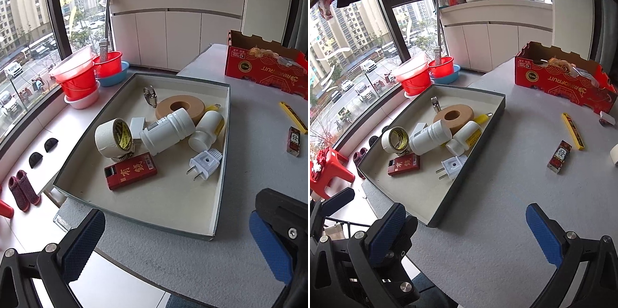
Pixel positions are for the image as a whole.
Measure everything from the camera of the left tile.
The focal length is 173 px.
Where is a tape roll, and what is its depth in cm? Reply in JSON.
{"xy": [112, 138], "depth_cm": 19.5}
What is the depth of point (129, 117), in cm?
29.8
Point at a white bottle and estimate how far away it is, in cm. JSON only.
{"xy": [208, 130], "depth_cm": 23.4}
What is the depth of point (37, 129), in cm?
105.4
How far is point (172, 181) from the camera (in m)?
0.226
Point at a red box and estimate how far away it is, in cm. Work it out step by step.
Position in the image: (131, 171)
Edge pixels: (105, 180), (153, 163)
Size in the image = sqrt((153 - 105)^2 + (180 - 163)^2) = 51 px
Physical size: about 6.8 cm
Distance = focal length * physical size / size in the image = 173 * 6.8 / 51 = 23.1 cm
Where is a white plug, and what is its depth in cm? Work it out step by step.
Position in the image: (205, 164)
Edge pixels: (196, 156), (213, 173)
Size in the image = sqrt((213 - 196)^2 + (173 - 156)^2) = 24 px
Physical size: about 3.1 cm
Distance = focal length * physical size / size in the image = 173 * 3.1 / 24 = 22.3 cm
